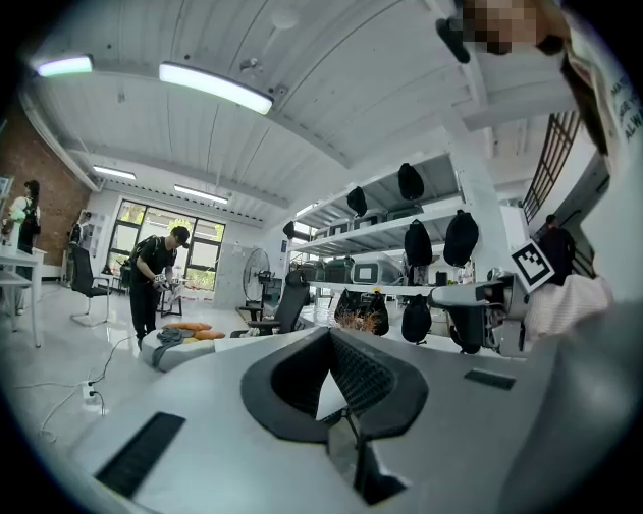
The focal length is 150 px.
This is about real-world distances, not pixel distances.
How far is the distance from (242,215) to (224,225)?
0.626 m

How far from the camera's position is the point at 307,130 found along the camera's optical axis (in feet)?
5.365

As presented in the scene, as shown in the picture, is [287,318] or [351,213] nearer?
[287,318]

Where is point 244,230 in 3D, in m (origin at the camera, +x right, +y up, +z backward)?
(-2.476, 0.843, -4.603)

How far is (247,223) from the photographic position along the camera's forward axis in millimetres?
4594

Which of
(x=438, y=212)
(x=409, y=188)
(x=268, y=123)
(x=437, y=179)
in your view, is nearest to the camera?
(x=438, y=212)

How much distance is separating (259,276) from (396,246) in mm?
1785

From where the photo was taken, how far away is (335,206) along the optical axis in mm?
1623

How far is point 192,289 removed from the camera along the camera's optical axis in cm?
323.7

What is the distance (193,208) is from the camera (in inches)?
139.88

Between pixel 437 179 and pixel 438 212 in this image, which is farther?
pixel 437 179

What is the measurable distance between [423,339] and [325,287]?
835 millimetres

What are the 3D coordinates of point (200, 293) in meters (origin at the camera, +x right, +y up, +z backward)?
(-3.139, -0.956, -3.366)

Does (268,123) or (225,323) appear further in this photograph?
(225,323)

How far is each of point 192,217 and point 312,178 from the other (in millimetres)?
3823

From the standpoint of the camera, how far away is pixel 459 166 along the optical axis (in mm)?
706

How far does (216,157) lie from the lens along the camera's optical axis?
6.766ft

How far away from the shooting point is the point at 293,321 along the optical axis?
4.029 feet

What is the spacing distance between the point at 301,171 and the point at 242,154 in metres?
1.040

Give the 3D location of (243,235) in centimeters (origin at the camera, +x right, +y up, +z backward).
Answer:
(-248.5, 67.4, -456.6)

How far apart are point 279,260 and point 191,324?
3.928 metres

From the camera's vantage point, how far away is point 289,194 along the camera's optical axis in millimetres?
3309

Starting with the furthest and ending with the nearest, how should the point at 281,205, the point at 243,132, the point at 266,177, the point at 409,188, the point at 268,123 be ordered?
the point at 281,205 > the point at 266,177 > the point at 243,132 > the point at 268,123 > the point at 409,188
